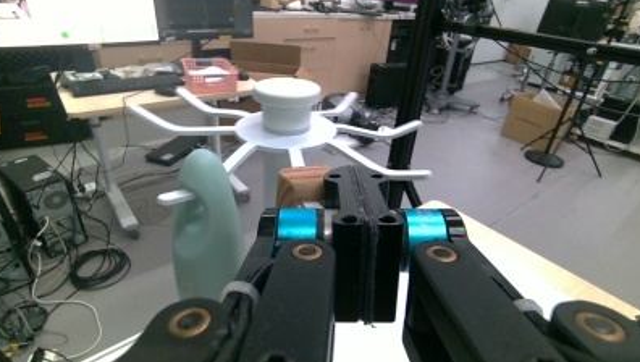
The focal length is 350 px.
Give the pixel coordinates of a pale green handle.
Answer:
[206, 223]

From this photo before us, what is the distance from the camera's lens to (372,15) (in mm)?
3131

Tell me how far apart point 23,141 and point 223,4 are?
1.59m

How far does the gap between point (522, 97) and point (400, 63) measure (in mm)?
1133

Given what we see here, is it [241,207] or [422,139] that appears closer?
[241,207]

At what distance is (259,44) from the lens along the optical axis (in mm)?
2406

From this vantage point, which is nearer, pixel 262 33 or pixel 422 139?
pixel 262 33

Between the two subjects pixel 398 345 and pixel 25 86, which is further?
pixel 25 86

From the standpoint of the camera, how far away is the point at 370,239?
8.4 centimetres

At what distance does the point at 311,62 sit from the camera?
2.89m

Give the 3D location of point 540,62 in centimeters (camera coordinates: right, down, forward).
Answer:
(226.7, -122.2, 357.1)

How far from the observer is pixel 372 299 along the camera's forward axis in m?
0.09

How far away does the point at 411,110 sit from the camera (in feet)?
4.90

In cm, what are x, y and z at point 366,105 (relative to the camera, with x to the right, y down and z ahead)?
(43.8, -71.6, 332.9)

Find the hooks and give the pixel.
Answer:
(288,131)

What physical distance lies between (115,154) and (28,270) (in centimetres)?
106.3

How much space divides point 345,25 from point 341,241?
3.19m

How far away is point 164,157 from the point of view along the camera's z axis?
7.087 ft

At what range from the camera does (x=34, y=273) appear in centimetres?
131.7
